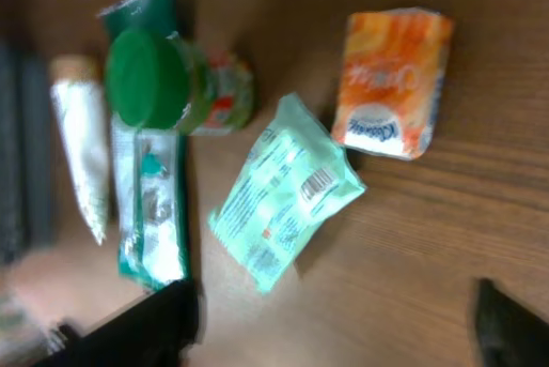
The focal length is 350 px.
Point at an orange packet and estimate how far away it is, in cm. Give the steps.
Pixel: (397, 39)
Edges: (377, 153), (404, 9)
Span in pixels = sqrt((404 - 377)^2 + (153 - 9)^2) = 147 px
Actual span ≈ 7.7 cm
Depth = focal length * actual span / span in pixels = 350 * 7.7 / 147 = 18.3 cm
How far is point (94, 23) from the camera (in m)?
0.437
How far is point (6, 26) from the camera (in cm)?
63.4
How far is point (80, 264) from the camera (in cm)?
51.4
